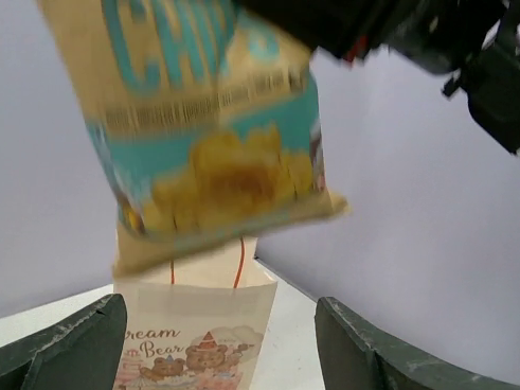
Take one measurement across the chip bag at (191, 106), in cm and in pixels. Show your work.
Actual size ≈ 14.9 cm
Edges: (90, 135), (310, 74)
Apparent size = √((310 - 90)² + (135 - 74)²) = 228 px
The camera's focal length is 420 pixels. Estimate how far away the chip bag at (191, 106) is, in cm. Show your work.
Distance from the camera = focal length · actual size / apparent size = 420 · 14.9 / 228 = 27.4 cm
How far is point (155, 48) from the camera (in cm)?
23.6
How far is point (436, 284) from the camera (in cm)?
80.1
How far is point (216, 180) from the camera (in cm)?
28.2
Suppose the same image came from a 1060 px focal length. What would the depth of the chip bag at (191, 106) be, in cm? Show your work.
Distance from the camera = focal length · actual size / apparent size = 1060 · 14.9 / 228 = 69.3 cm
